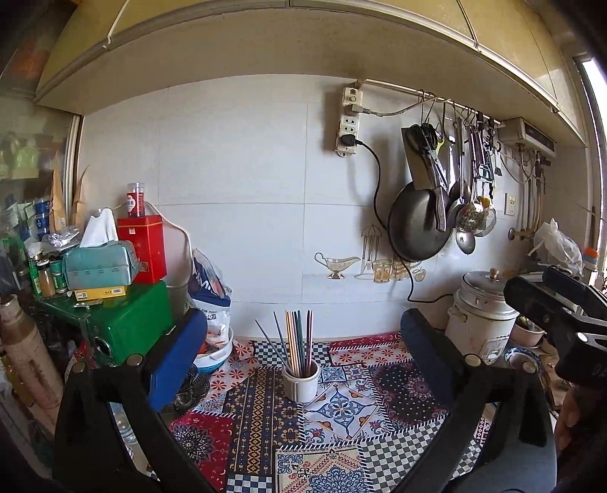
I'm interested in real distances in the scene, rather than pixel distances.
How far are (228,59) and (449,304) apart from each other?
1.030 metres

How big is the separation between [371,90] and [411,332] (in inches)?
26.45

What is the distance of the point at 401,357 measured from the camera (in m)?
0.657

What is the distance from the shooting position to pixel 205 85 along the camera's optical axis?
51.4 cm

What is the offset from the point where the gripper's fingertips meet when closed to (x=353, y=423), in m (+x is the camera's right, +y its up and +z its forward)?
(0.113, -0.378, 0.286)

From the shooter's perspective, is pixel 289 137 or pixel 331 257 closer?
pixel 289 137

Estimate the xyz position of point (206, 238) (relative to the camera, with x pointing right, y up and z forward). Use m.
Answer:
(-0.273, 0.018, 0.617)

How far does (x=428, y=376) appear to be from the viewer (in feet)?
0.239

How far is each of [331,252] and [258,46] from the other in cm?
56.8

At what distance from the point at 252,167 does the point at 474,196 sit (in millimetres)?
644

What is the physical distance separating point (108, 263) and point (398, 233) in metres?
0.729

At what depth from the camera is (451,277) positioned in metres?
0.696

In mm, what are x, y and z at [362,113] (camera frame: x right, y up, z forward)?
(161, 366, 561)

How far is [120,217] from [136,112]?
1.131 feet

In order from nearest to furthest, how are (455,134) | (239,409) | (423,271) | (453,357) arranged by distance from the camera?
(453,357) < (239,409) < (455,134) < (423,271)

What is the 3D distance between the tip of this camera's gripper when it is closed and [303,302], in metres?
0.565

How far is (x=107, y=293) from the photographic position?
0.416 m

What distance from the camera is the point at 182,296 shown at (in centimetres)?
63.9

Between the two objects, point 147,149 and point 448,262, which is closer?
point 147,149

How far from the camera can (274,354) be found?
67.6cm

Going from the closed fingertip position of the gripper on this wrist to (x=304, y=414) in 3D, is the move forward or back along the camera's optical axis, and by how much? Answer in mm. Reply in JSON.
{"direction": "forward", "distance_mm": 314}

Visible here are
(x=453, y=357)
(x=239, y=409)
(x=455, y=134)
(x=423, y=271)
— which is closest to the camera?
(x=453, y=357)

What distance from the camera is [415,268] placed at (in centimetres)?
67.8

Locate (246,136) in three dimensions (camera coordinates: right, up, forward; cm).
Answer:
(-15.4, 28.9, 56.1)

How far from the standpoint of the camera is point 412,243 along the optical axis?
1.882 ft

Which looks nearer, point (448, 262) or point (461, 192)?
point (461, 192)

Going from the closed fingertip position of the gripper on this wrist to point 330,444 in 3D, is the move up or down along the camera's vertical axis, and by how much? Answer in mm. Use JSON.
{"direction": "down", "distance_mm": 388}
